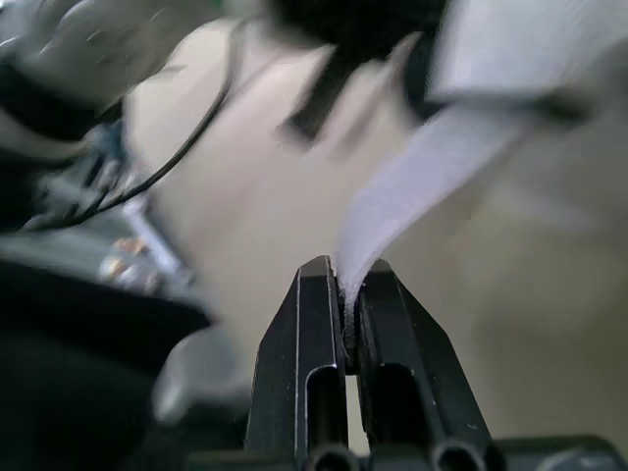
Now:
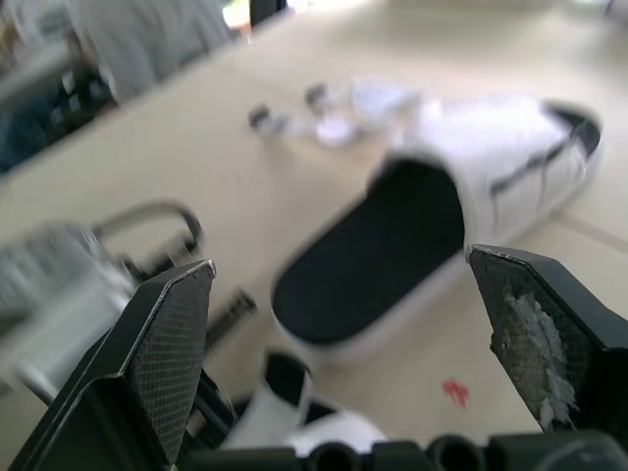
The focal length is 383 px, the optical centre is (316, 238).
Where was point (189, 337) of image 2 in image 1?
on the gripper
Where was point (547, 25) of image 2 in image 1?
out of view
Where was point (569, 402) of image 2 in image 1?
on the gripper
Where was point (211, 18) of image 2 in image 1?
out of view
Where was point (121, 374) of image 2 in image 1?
on the gripper
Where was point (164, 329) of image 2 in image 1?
on the gripper
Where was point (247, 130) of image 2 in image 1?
out of view
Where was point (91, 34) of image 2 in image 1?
out of view
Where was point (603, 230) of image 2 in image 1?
out of view
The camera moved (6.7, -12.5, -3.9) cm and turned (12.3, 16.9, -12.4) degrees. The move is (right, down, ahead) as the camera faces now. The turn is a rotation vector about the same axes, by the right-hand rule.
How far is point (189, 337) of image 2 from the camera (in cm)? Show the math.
Same point in image 1: it moves with the camera, so can't triangulate
Depth by eye: about 8.4 cm
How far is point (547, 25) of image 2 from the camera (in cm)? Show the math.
Same point in image 1: out of view, so can't triangulate
Depth by eye: about 39.3 cm
